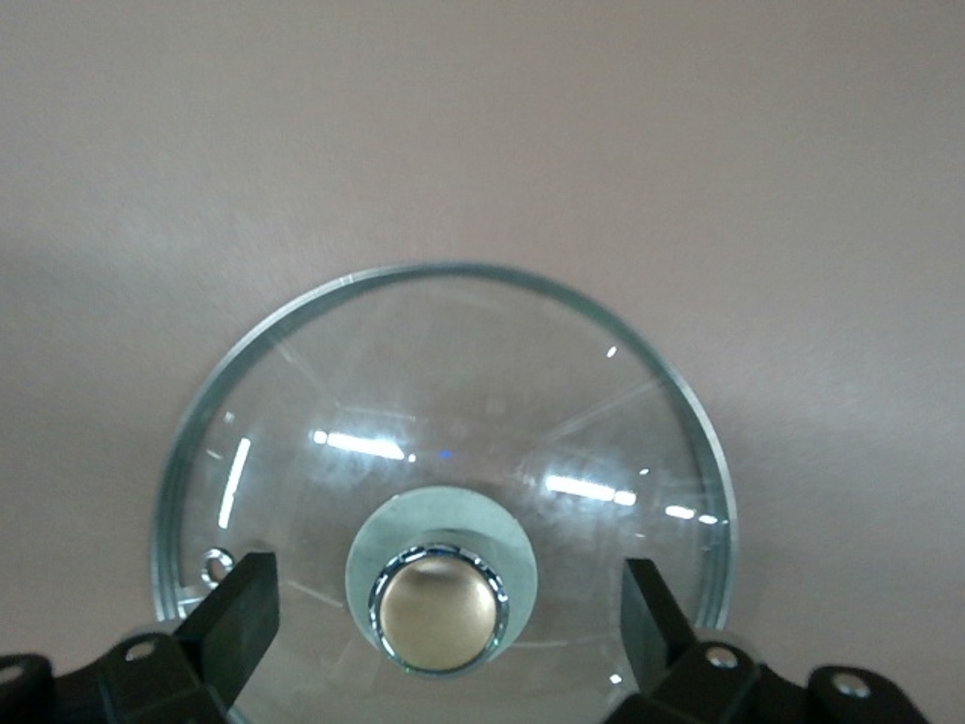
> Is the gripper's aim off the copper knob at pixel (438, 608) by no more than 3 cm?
Yes.
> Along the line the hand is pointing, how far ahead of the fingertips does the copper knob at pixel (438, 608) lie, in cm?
Roughly 1.1 cm.
